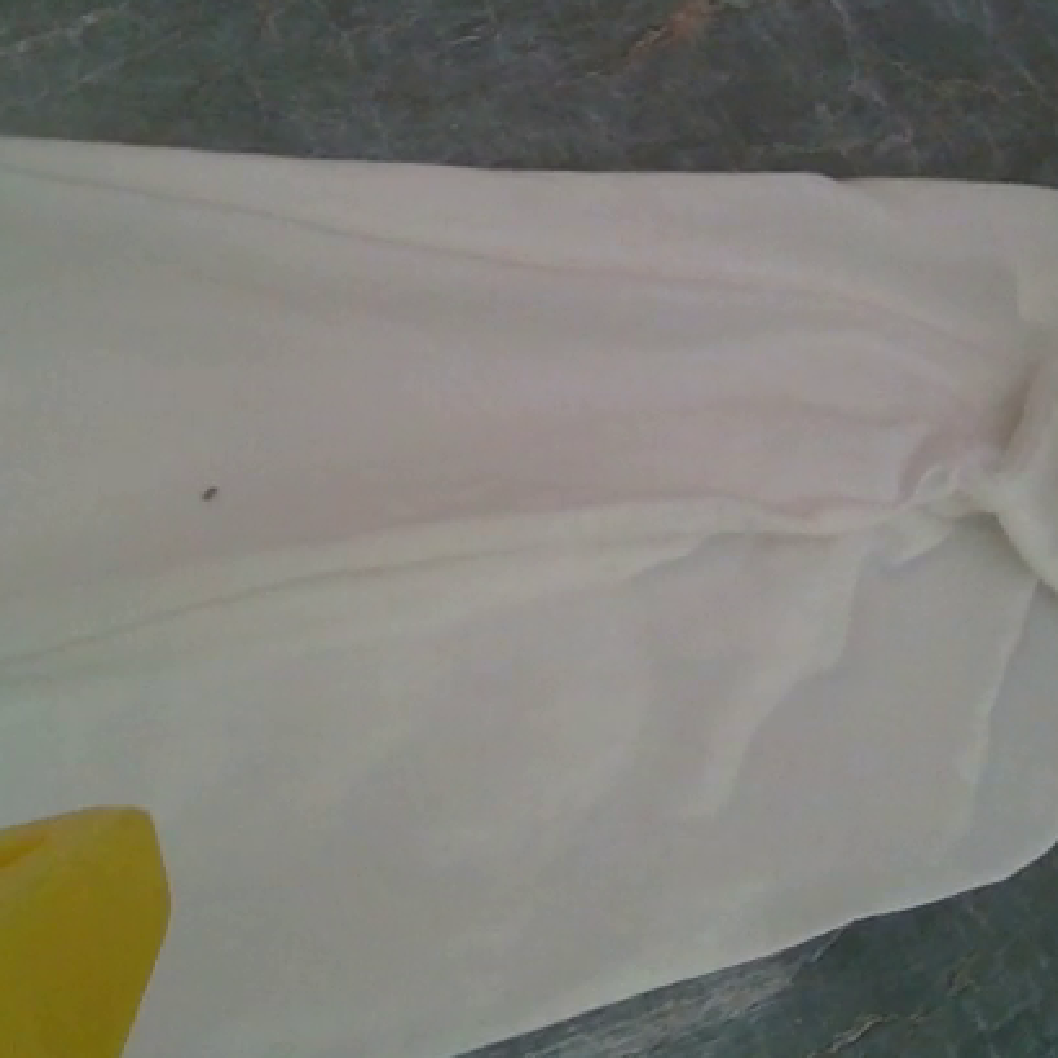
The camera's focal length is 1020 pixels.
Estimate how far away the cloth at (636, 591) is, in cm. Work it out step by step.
True size ≈ 20.5 cm
Opposite edges: (636, 177), (636, 989)
Apparent size = 989 - 177 = 812 px
Depth = focal length * true size / apparent size = 1020 * 20.5 / 812 = 25.8 cm
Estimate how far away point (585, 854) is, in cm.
23.6
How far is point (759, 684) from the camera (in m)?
0.262
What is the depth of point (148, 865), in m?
0.093
